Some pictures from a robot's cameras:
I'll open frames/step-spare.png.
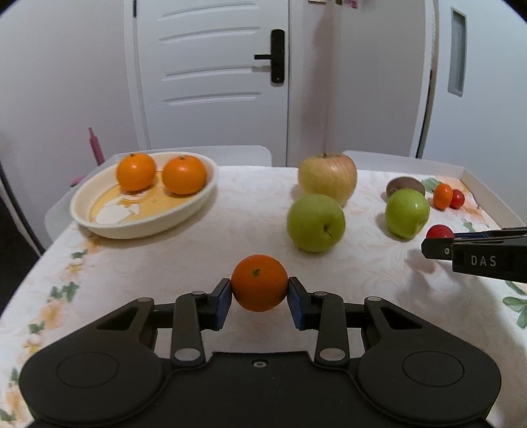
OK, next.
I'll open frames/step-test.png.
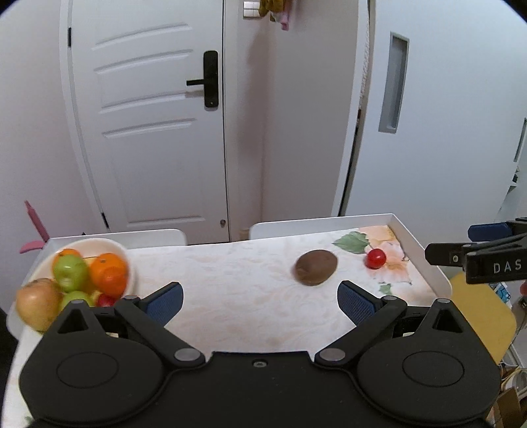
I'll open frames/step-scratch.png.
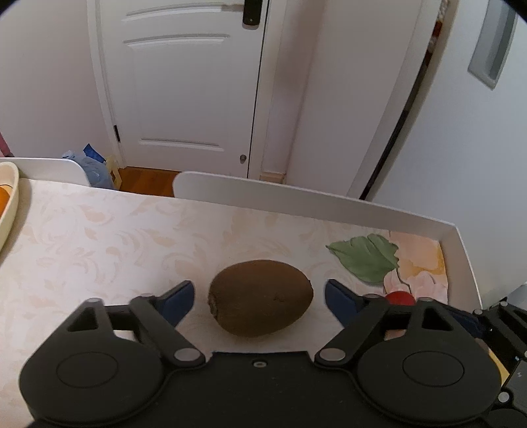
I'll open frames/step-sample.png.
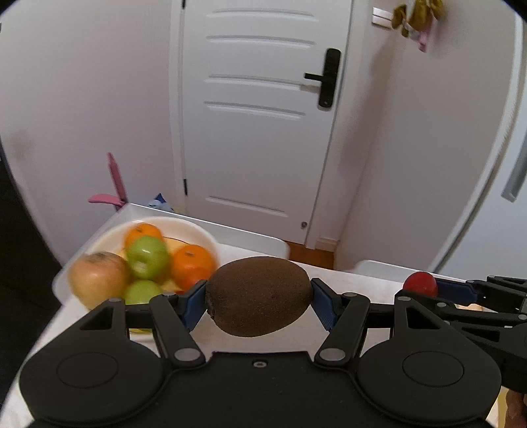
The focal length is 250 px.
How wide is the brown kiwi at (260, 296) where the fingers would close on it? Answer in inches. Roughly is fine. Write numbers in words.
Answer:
Two inches.
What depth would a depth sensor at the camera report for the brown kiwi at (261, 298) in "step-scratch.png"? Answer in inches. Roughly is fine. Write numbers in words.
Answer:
Five inches.
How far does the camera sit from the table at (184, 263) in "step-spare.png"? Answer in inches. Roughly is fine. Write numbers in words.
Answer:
Nine inches.
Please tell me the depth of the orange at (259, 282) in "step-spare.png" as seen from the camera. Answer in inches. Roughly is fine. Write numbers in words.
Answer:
Five inches.
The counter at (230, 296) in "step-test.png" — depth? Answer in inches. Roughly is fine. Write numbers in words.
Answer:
Thirteen inches.
